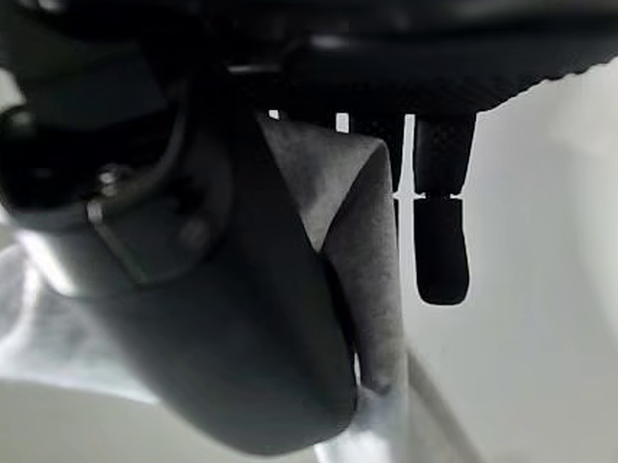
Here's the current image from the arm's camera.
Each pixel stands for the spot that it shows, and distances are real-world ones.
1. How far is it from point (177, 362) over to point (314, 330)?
1.0 inches
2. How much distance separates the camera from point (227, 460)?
29.9 inches
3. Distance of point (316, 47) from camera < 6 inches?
yep
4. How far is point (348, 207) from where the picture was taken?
3.7 inches
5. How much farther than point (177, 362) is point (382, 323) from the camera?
0.9 inches
